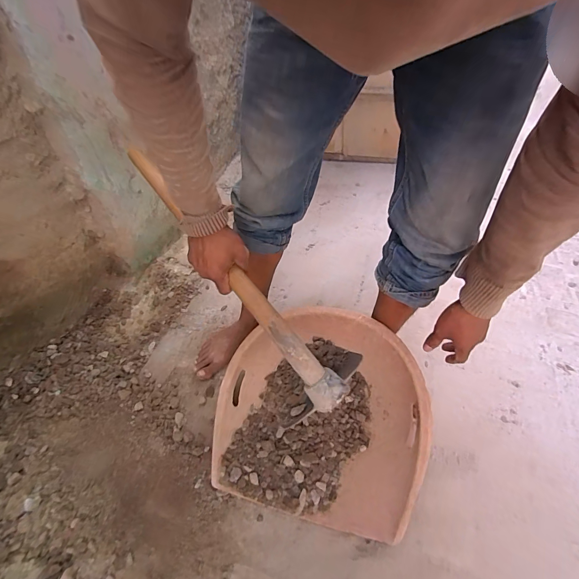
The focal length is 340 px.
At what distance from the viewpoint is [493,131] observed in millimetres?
421

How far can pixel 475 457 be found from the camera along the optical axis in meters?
0.724

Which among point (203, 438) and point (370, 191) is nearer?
point (203, 438)

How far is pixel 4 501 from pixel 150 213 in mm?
778

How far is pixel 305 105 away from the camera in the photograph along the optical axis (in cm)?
51.7

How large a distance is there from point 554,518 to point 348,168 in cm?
139.5

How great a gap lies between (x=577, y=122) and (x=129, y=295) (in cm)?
108.7

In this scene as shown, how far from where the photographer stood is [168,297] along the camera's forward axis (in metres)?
1.076

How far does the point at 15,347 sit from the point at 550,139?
1.073 meters

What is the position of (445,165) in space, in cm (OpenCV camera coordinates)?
(21.7, -17.2, 46.7)

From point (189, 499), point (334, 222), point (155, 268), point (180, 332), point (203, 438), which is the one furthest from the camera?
point (334, 222)

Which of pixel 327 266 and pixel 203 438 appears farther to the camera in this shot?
pixel 327 266

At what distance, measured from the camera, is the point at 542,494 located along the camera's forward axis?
0.681m

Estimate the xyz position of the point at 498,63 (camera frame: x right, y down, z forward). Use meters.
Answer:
(0.242, -0.261, 0.388)

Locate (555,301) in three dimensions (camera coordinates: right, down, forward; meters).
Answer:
(0.819, 0.036, 1.035)

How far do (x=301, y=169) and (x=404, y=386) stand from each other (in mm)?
495

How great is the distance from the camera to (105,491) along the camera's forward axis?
0.694 meters

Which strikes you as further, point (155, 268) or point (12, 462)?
point (155, 268)

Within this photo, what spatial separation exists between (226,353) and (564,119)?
0.779 m

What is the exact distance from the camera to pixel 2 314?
76.0 centimetres

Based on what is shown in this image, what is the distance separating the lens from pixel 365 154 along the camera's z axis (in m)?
1.612

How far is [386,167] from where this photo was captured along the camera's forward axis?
1569mm

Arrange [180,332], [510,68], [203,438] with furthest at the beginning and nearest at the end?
1. [180,332]
2. [203,438]
3. [510,68]
